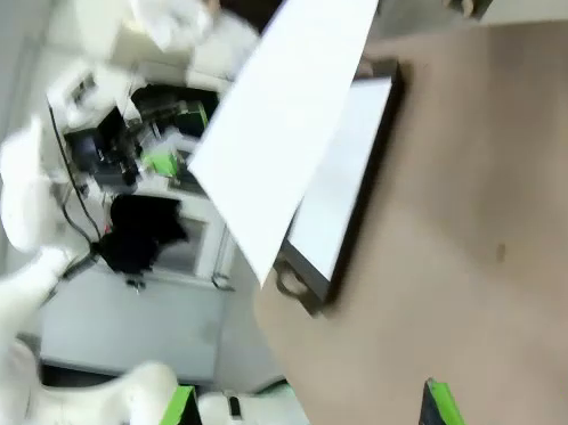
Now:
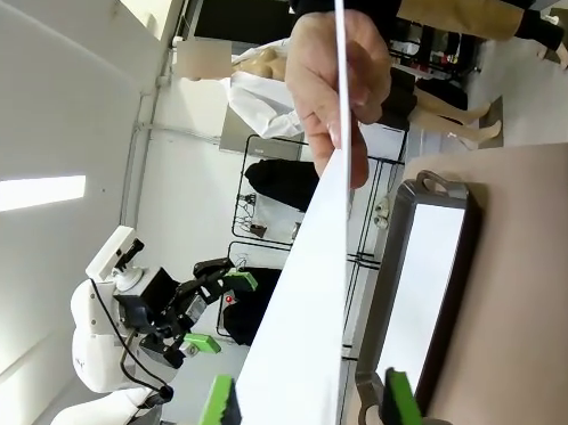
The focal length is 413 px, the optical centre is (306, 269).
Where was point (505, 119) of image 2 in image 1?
hidden
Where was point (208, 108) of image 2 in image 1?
[99, 28]
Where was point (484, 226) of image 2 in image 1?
[406, 95]
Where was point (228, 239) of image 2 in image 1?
hidden
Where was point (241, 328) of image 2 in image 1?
[117, 254]
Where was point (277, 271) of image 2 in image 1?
[155, 196]
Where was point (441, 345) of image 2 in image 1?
[367, 190]
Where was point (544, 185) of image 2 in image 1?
[466, 56]
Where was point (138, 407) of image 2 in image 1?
[58, 278]
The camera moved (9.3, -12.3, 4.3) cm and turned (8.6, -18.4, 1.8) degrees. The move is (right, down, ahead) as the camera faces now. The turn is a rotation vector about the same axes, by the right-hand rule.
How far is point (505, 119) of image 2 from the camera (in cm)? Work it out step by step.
Match in image 1: hidden, so can't triangulate
Depth ~ 192.1 cm
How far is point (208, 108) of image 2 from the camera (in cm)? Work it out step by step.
Match in image 1: (99, 28)
Lens distortion: too large to triangulate
Depth ~ 421.1 cm
